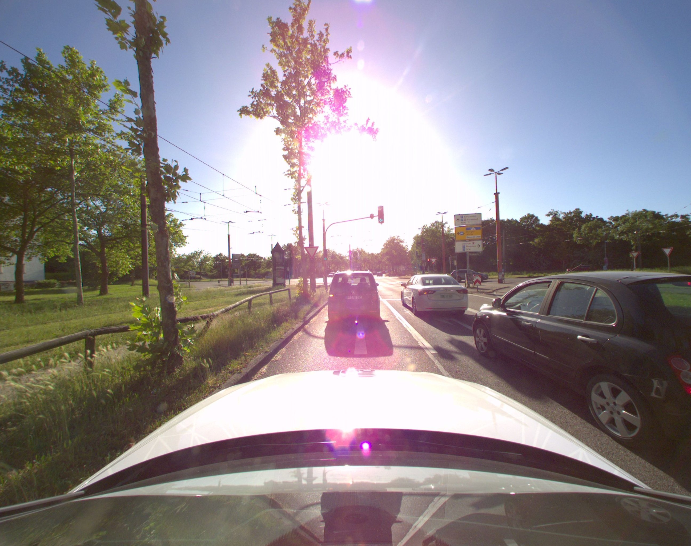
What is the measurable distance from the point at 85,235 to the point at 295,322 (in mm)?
33918

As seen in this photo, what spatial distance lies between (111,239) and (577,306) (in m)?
41.8

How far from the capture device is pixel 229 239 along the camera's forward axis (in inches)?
2026

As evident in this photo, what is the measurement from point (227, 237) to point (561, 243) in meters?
75.6

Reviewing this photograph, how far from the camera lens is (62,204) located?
21176 mm

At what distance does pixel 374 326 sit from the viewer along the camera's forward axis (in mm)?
7414

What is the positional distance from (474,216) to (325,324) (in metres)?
19.1

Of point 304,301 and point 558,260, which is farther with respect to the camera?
point 558,260

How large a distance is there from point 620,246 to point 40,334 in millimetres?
82602

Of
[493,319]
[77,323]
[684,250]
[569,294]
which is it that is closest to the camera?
[569,294]

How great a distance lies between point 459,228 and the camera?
22.2 meters

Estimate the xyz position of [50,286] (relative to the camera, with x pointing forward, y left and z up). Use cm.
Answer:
(3651, 4231, -204)

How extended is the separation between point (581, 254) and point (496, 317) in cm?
7320

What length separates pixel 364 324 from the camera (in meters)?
7.66

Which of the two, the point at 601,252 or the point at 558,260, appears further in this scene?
the point at 558,260

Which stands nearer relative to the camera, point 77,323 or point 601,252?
point 77,323

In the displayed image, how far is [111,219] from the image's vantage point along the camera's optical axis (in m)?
24.2

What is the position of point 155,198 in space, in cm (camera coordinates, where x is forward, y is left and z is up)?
(361, 273, 101)

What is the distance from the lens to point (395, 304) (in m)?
12.1

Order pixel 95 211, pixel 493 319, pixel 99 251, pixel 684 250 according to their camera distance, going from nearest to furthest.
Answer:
pixel 493 319, pixel 95 211, pixel 99 251, pixel 684 250

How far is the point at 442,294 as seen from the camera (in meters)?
8.55

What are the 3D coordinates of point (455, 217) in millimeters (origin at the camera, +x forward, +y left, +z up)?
(22258, -9052, 4563)

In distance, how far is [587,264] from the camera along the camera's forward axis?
164ft
